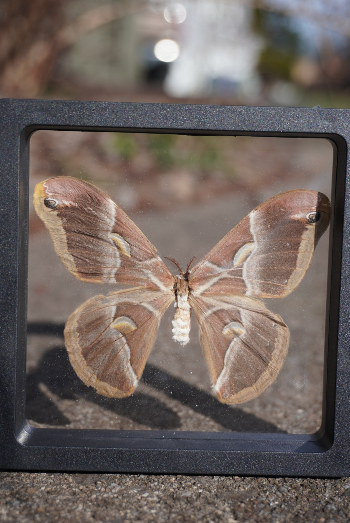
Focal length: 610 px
Input: Tell me the distance from the camera to the framed moth specimen at (199, 287). In inches, please. Just the number.
Output: 9.8
